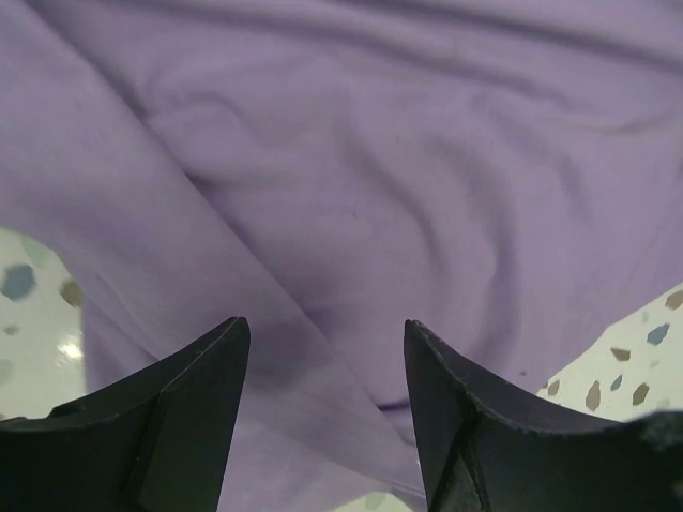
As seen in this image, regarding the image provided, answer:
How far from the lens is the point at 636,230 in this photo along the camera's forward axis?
0.691 ft

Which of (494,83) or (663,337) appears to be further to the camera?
(663,337)

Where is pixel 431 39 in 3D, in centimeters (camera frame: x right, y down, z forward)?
(4.2, -10.1, 19.3)

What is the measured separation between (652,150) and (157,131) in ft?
0.817

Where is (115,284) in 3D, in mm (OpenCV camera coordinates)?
(-92, 12, 169)

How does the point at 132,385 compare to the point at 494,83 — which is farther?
the point at 494,83

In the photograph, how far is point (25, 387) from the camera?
178 mm

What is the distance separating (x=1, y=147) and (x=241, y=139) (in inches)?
3.53

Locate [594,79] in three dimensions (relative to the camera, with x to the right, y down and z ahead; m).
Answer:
(0.135, -0.094, 0.219)

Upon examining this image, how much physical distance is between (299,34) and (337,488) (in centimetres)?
22.5

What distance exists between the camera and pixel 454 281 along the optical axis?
0.670 feet

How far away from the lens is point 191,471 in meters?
0.093

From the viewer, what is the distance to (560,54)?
211 millimetres

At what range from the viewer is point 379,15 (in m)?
0.186

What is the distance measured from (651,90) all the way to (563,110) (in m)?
0.060

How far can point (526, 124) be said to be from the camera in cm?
21.2

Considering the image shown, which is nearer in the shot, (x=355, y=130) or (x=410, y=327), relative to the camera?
(x=410, y=327)

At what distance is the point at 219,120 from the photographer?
178 mm

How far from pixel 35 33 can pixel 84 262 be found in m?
0.087

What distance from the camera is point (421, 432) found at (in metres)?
0.116

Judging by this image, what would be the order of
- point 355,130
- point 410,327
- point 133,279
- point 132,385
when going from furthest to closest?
point 355,130 > point 133,279 > point 410,327 > point 132,385

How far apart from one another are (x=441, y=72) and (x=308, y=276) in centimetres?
11.6

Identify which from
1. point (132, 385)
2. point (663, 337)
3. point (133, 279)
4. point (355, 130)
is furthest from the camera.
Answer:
point (663, 337)
